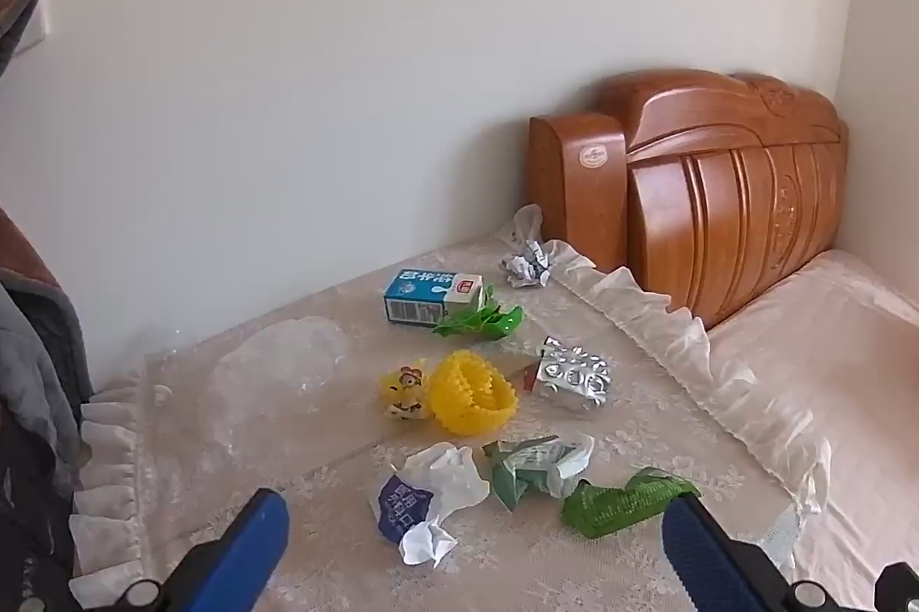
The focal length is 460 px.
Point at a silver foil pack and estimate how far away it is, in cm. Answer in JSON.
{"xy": [570, 375], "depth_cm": 44.2}
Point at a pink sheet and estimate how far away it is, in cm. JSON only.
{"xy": [832, 341], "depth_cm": 97.7}
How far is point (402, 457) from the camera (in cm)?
42.1
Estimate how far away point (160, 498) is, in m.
0.377
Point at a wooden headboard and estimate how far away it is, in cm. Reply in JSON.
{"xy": [707, 182], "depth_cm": 74.3}
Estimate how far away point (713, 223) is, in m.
0.782
